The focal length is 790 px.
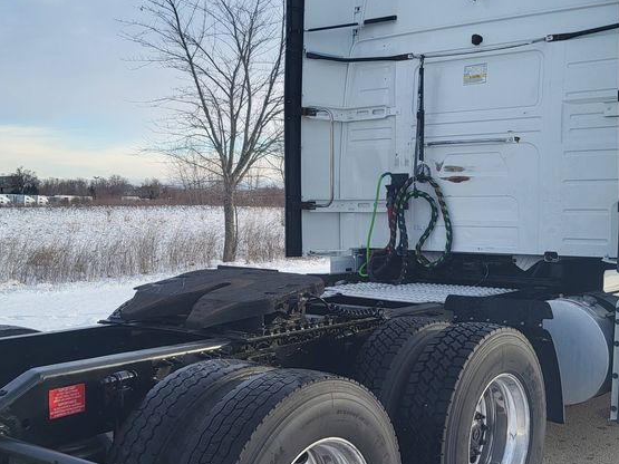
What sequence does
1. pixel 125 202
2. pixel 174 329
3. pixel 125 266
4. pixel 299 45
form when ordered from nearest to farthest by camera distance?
pixel 174 329, pixel 299 45, pixel 125 266, pixel 125 202

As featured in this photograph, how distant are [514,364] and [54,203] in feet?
131

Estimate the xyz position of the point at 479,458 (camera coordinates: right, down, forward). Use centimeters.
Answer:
(82, 110, 377)

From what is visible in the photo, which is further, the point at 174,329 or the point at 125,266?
the point at 125,266

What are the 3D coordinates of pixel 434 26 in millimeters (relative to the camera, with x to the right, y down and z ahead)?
(890, -1461, 5570)

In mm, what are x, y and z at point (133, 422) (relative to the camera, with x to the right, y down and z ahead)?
(-582, 630, 2619)

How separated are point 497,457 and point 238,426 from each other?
6.17 ft

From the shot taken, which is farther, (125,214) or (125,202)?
(125,202)

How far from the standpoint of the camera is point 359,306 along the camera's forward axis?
4668 millimetres

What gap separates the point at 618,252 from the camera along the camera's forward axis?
452 cm

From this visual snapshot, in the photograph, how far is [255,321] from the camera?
11.9 feet

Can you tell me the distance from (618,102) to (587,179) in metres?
0.51

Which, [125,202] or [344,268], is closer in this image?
[344,268]

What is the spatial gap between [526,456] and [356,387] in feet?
4.71

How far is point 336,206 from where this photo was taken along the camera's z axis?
6010mm

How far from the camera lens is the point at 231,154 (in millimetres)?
15353

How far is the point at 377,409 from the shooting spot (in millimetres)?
2907

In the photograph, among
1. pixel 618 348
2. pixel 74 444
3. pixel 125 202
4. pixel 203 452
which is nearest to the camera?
pixel 203 452

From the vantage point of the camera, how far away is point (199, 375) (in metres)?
2.76

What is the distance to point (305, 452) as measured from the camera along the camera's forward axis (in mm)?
2613

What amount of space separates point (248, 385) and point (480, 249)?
122 inches

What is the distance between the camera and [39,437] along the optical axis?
2.71 meters

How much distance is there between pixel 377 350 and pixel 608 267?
2.16 meters
